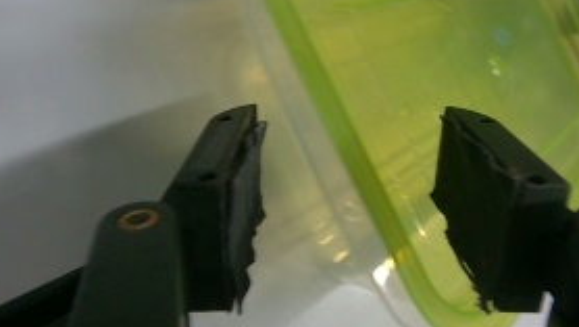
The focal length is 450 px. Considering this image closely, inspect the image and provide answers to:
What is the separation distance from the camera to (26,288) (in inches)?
4.12

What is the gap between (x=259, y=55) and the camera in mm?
145

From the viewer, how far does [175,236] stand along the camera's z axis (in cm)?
6.8

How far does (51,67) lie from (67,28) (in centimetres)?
1.2

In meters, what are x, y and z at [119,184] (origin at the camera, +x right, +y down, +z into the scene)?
(-0.044, 0.005, 0.119)

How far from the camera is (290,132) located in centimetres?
14.9

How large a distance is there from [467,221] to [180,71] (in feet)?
0.296

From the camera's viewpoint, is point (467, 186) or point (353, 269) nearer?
point (467, 186)

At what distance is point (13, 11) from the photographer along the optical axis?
11.5cm

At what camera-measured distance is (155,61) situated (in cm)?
13.1

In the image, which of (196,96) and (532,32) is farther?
(532,32)

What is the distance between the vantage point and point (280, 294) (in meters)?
0.136

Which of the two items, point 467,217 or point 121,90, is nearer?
point 467,217

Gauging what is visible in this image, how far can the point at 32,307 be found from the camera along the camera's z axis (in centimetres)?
6.5

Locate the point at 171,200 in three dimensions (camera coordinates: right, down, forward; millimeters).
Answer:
(-19, 6, 75)

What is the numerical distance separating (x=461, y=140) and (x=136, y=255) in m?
0.066

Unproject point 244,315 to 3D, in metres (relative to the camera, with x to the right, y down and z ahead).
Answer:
(-0.012, 0.042, 0.129)

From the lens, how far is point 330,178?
146mm

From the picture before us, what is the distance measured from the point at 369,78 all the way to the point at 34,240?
0.116m

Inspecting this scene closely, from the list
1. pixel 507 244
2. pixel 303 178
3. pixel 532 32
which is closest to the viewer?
pixel 507 244

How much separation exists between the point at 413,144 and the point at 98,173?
0.355 ft

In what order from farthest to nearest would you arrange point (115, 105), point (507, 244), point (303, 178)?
point (303, 178), point (115, 105), point (507, 244)

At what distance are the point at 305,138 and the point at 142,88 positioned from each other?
0.051 meters
